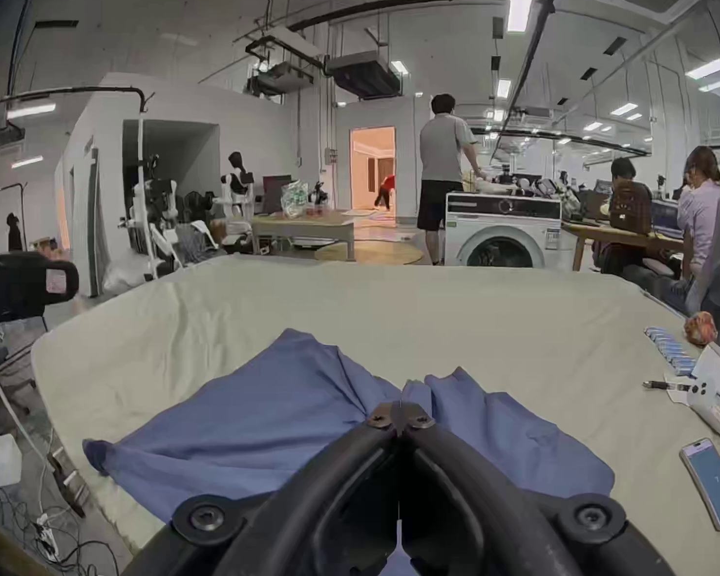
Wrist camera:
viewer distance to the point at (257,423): 32.8 centimetres
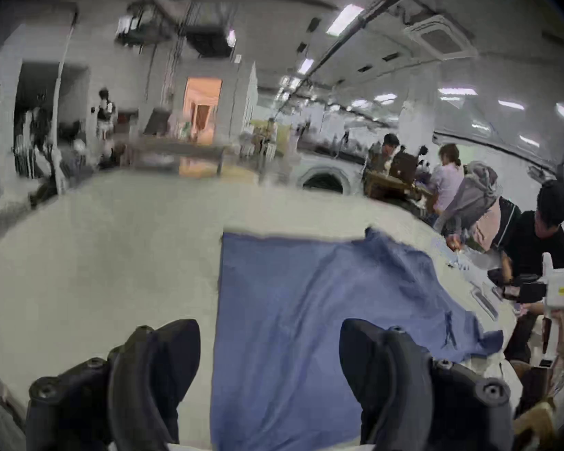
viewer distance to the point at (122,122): 314.0 centimetres
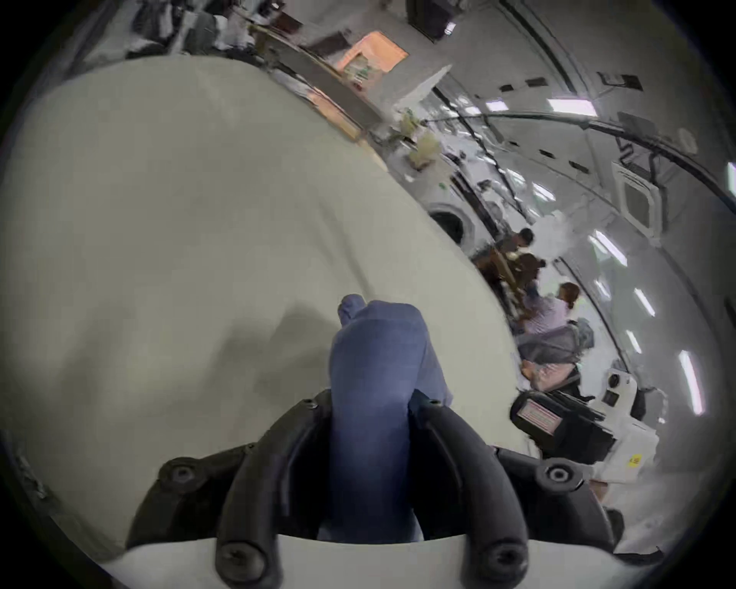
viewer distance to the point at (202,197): 15.7 centimetres
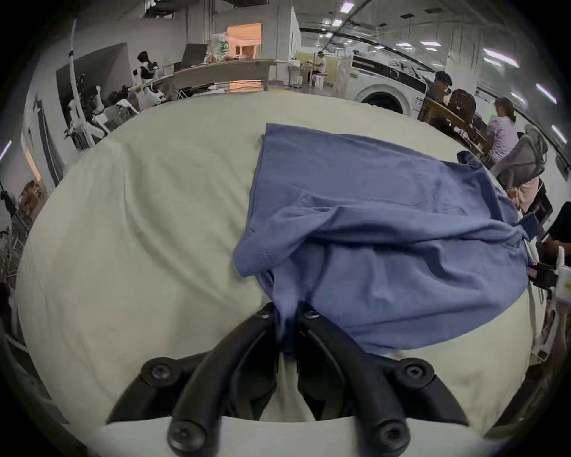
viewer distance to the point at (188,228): 12.3 centimetres
